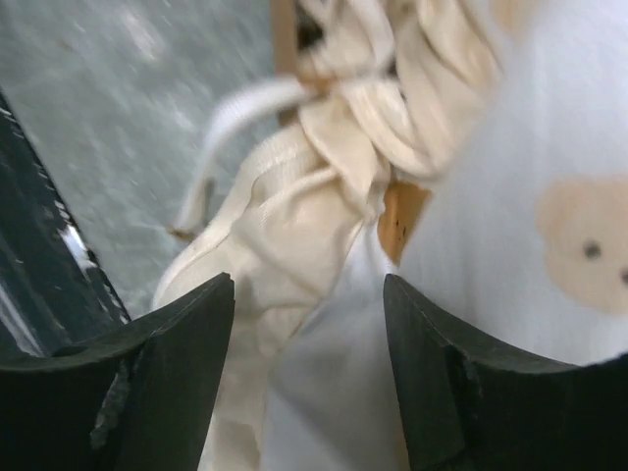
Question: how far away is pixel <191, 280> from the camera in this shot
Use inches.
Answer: Estimated at 6.6 in.

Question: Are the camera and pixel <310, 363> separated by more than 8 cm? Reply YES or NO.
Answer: YES

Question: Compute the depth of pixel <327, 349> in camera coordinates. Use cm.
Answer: The depth is 15.9 cm.

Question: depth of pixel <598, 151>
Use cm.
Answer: Around 14.0 cm.

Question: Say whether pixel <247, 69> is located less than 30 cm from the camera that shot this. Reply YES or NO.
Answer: YES

